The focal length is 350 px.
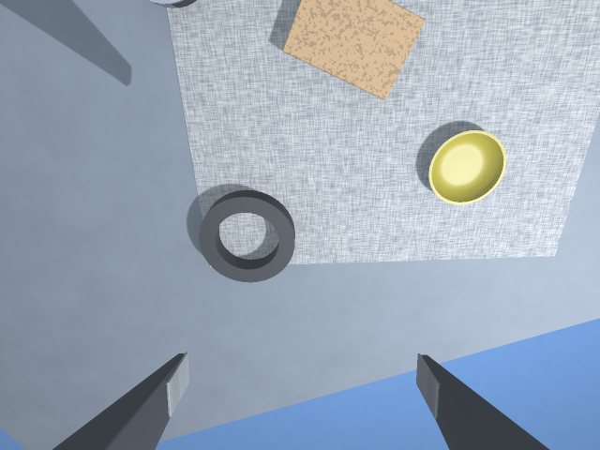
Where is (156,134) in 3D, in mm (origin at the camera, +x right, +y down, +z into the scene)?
(-159, -100, 383)

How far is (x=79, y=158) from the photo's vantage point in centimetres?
39.4

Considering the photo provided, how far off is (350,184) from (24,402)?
62.4 centimetres

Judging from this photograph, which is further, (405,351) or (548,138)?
(405,351)

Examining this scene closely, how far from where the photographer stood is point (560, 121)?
377mm

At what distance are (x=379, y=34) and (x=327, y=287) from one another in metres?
0.302

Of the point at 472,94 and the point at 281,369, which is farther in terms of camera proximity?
the point at 281,369

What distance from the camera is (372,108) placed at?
0.371 metres

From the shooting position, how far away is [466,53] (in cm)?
34.9

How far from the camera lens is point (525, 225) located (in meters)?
0.429

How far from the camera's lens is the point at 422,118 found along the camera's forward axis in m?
0.375

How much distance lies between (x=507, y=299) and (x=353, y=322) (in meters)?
0.214

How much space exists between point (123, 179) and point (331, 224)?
252 mm

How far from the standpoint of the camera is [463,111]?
0.372m

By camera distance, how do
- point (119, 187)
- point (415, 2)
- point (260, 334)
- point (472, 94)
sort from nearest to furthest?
point (415, 2), point (472, 94), point (119, 187), point (260, 334)

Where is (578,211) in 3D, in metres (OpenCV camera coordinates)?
(0.341, -0.017, 0.422)

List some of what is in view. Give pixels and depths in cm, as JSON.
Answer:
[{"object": "bowl", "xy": [467, 167], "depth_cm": 39.4}, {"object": "box", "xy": [354, 40], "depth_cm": 32.5}]

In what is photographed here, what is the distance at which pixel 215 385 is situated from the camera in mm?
544
